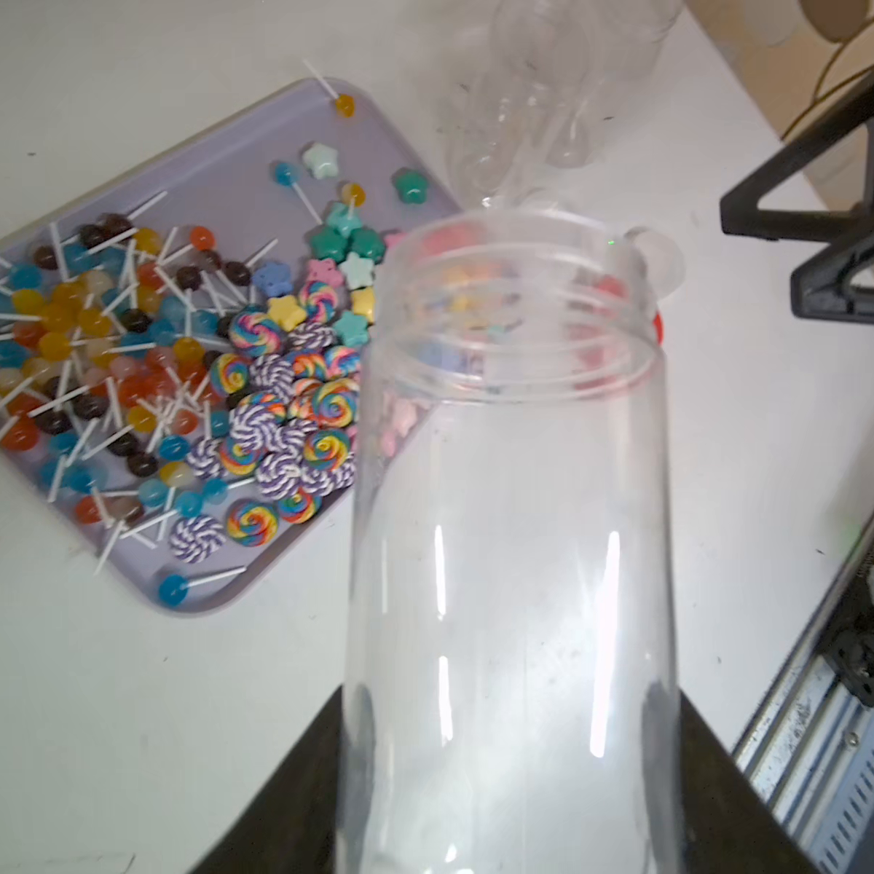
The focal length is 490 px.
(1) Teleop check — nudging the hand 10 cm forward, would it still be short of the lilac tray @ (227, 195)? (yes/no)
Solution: Yes.
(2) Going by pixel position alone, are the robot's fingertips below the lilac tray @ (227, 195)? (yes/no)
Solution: Yes.
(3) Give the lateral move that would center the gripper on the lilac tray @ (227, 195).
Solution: 7.3 in to the left.
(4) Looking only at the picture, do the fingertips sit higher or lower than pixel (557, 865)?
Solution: Higher.
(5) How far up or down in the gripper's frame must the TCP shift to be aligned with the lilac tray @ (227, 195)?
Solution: 2.9 in up.
